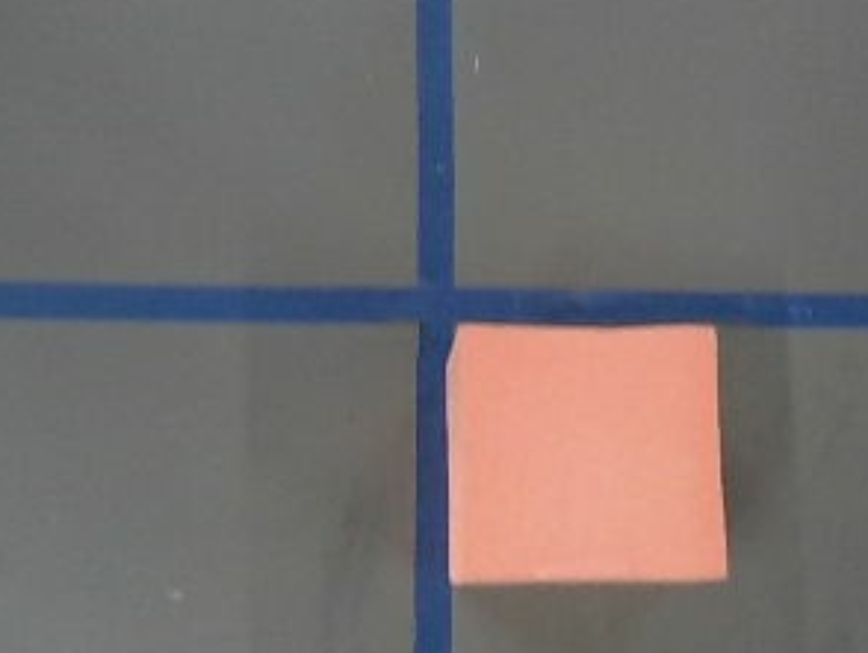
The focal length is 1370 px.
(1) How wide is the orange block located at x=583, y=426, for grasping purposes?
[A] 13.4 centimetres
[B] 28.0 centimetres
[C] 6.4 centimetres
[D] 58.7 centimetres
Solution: C
